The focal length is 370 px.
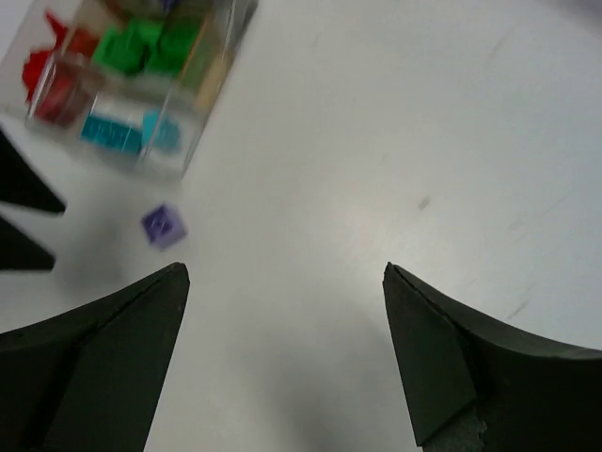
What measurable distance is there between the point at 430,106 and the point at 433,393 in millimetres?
304

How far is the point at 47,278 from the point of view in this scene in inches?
15.78

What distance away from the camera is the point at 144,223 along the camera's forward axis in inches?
14.28

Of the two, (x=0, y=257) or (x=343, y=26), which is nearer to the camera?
(x=0, y=257)

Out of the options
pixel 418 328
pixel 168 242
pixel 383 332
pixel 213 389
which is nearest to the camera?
pixel 418 328

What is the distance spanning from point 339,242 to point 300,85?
171 millimetres

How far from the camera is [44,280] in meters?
0.40

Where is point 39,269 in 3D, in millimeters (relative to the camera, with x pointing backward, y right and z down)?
(-256, -184, 27)

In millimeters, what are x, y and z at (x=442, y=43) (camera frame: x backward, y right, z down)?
(-352, 136, -181)

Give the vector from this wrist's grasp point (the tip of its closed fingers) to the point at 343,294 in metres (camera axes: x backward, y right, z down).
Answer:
(-0.173, 0.043, 0.038)

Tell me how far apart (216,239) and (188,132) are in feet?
0.42

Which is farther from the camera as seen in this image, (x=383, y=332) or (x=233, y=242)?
(x=233, y=242)

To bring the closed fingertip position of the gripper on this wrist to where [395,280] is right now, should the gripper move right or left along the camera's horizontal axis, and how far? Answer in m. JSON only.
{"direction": "right", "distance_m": 0.041}

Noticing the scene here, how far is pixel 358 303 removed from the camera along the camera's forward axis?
31.7cm

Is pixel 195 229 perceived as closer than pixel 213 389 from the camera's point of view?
No

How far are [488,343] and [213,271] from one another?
0.31m

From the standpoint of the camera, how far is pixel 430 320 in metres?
0.10

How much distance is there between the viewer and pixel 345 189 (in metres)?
0.34

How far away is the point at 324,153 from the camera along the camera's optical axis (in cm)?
35.6

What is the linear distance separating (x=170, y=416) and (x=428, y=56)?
0.42 metres

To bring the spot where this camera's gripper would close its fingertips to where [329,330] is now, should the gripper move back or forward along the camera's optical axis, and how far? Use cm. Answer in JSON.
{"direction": "forward", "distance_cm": 16.9}

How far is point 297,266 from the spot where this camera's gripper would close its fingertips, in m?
0.19

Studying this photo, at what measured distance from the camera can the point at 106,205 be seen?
404mm

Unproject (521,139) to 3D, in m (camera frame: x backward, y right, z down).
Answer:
(-0.316, 0.191, -0.079)

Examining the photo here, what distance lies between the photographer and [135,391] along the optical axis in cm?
10.3

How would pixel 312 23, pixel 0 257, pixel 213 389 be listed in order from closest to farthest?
pixel 0 257 < pixel 213 389 < pixel 312 23

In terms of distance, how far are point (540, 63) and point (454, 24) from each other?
0.09 metres
